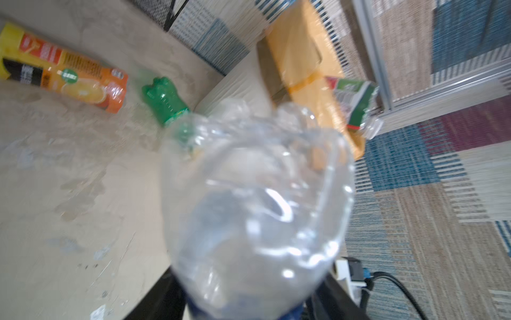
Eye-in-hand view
Question: So is the bottle at [162, 98] left of the fingers, or right of them?
(a) left (b) right
Answer: (a)

Question: After going 20 cm forward, am I still short of the bottle at [162, 98]?
(a) Yes (b) No
Answer: (a)

Question: In the robot's wrist image, does the tool tip move up or down to aim at the bottle at [162, 98]?
(a) up (b) down
Answer: (a)

